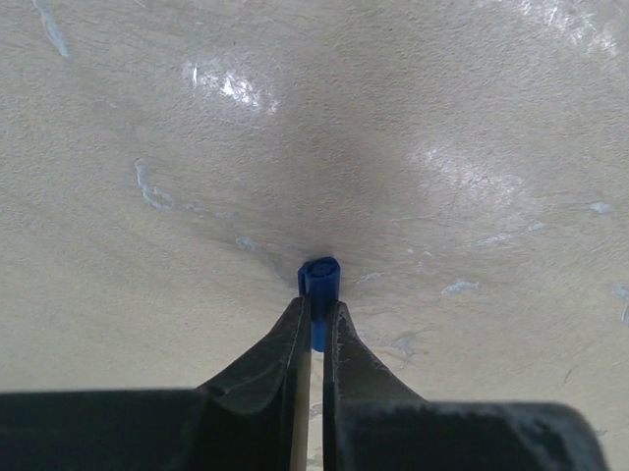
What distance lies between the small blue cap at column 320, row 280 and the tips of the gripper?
1.2 centimeters
